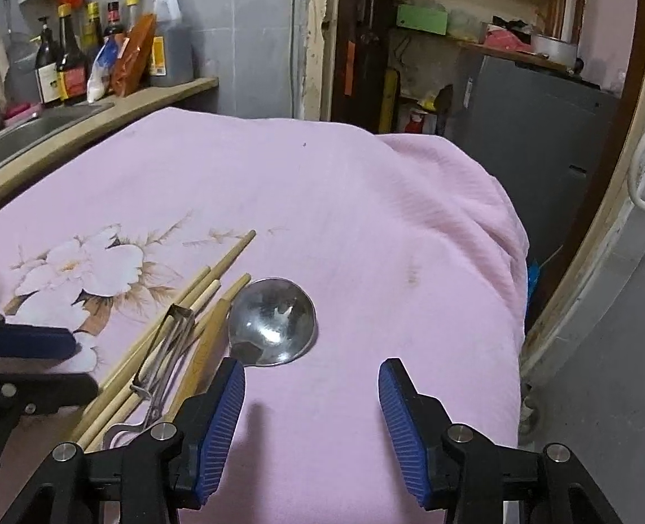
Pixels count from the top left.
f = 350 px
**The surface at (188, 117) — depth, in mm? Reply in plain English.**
From the viewpoint of this photo, the surface at (188, 117) is 417 millimeters away.

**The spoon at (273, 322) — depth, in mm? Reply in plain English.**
From the viewpoint of this photo, the spoon at (273, 322) is 164 millimeters away.

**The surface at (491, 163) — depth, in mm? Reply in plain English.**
From the viewpoint of this photo, the surface at (491, 163) is 940 millimeters away.

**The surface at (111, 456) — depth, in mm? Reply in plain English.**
From the viewpoint of this photo, the surface at (111, 456) is 66 millimeters away.

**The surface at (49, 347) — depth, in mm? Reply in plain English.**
From the viewpoint of this photo, the surface at (49, 347) is 139 millimeters away.

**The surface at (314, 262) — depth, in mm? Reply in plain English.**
From the viewpoint of this photo, the surface at (314, 262) is 218 millimeters away.

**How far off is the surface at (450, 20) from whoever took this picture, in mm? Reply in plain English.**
The depth of the surface at (450, 20) is 1401 millimeters.

